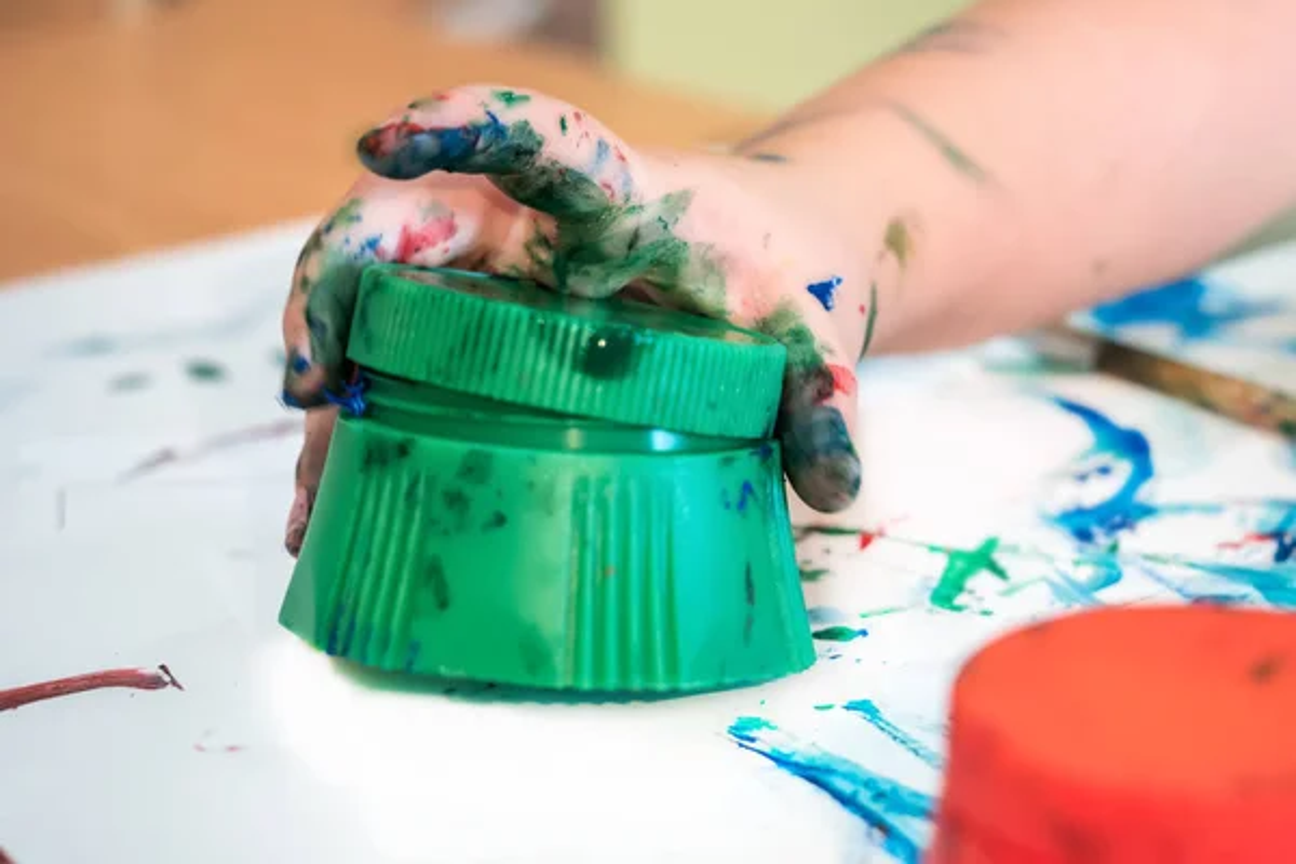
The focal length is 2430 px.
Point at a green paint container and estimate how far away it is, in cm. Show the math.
Location: (554, 495)
Opposite edges: (329, 452), (791, 543)
Size in pixels = sqrt((791 - 329)**2 + (543 - 452)**2) = 471 px
Real size ~ 8.1 cm
Depth = focal length * real size / size in pixels = 2430 * 8.1 / 471 = 41.8 cm
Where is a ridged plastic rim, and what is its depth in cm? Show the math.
Location: (569, 353)
Opposite edges: (357, 314), (780, 392)
Size in pixels = sqrt((780 - 357)**2 + (392 - 314)**2) = 430 px
Real size ~ 7.3 cm
Depth = focal length * real size / size in pixels = 2430 * 7.3 / 430 = 41.3 cm
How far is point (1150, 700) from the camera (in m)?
0.32
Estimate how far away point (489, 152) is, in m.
0.40
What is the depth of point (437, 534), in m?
0.42
